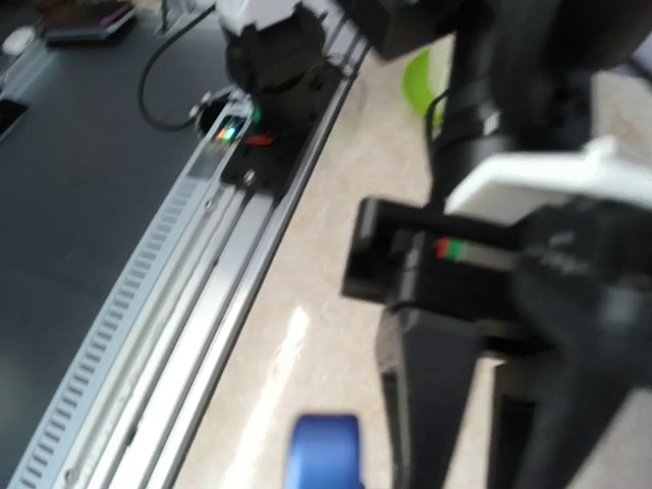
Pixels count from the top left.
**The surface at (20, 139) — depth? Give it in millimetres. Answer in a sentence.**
The surface at (20, 139) appears at a camera distance of 608 millimetres.

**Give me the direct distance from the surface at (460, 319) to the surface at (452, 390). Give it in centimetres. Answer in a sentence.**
A string stretched from the surface at (460, 319) to the surface at (452, 390) would measure 1.8 centimetres.

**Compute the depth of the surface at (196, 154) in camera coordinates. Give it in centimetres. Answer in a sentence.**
The estimated depth of the surface at (196, 154) from the camera is 54.5 centimetres.

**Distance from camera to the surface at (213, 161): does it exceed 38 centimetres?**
Yes.

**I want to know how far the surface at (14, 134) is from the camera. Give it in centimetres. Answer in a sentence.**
Seen from the camera, the surface at (14, 134) lies at a depth of 61.6 centimetres.

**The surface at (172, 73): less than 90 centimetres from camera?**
Yes.

